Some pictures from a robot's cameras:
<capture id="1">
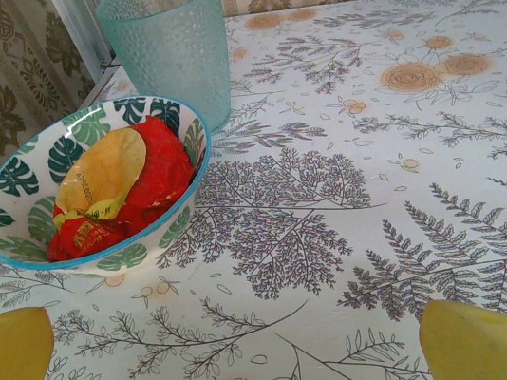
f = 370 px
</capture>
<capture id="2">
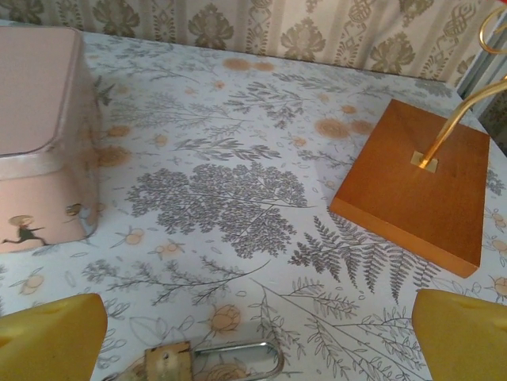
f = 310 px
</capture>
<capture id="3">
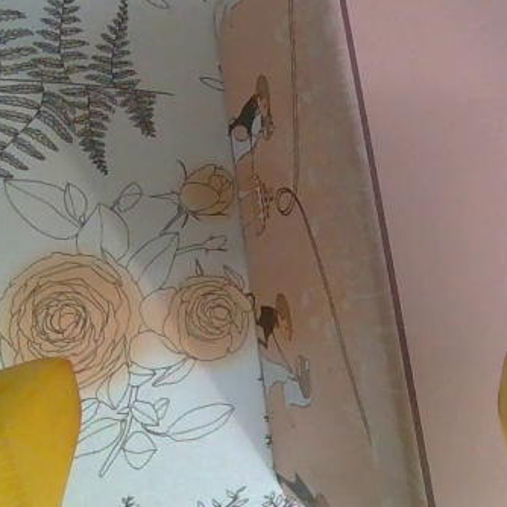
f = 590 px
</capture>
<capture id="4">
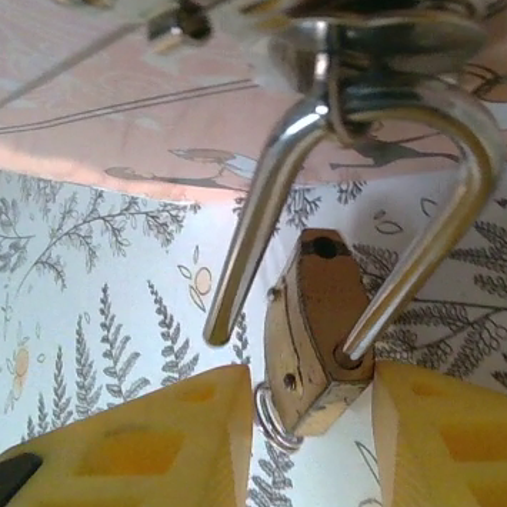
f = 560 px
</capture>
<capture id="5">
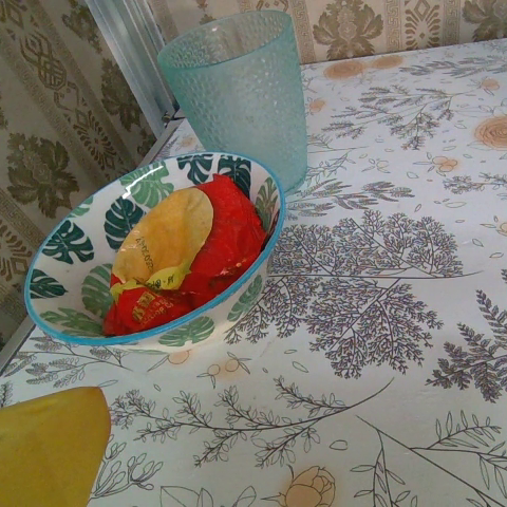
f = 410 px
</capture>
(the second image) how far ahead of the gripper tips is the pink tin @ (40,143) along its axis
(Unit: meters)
0.096

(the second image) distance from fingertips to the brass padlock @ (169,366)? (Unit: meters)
0.108

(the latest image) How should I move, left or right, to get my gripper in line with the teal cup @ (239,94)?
left

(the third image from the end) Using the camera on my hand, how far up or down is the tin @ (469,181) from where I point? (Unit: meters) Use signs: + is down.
-0.015

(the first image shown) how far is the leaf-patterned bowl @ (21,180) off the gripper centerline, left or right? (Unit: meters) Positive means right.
-0.121

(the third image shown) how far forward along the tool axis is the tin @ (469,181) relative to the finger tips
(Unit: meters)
0.041

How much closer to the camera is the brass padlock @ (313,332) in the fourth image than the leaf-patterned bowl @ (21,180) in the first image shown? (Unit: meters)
0.120

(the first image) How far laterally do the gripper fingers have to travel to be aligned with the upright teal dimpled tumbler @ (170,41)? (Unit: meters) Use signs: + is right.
-0.036

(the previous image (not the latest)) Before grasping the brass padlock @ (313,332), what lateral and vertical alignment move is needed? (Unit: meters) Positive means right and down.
(0.000, -0.011)

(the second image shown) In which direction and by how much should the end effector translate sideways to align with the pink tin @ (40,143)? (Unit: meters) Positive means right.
-0.120

